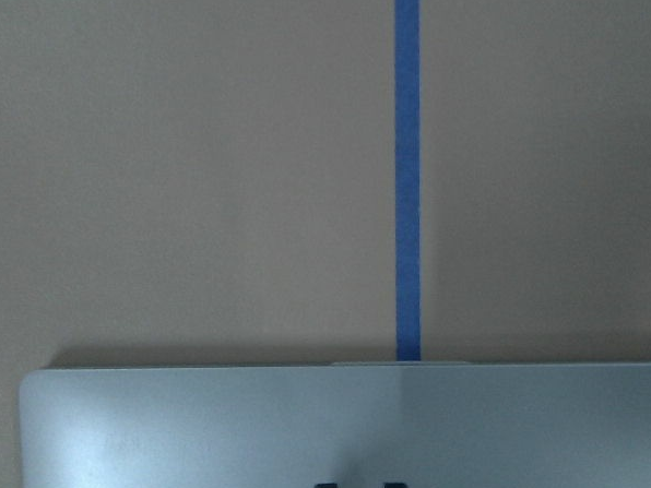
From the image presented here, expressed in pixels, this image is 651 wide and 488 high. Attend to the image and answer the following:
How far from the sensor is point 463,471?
0.197 meters

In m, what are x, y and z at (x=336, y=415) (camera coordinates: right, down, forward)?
(0.004, 0.067, 0.199)

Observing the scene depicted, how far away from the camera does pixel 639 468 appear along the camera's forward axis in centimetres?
19.4

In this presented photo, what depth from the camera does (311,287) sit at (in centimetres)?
20.5

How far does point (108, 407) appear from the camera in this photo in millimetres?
202

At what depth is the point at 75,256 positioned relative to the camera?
208 millimetres

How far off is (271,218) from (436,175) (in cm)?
6.8

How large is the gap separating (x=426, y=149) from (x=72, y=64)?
147 mm

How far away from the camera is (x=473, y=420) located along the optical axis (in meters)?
0.197

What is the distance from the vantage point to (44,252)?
0.684ft

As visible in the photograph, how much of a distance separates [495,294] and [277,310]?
0.087 meters

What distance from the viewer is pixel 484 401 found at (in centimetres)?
19.7

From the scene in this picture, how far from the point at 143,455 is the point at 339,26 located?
187mm

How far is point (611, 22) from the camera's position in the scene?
19.7 centimetres

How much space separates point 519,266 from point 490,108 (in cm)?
6.4

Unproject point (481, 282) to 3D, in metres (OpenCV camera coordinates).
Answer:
(0.062, 0.015, 0.203)

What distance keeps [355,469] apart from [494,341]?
75 millimetres

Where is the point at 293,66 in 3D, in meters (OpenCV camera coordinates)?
(-0.013, -0.071, 0.202)
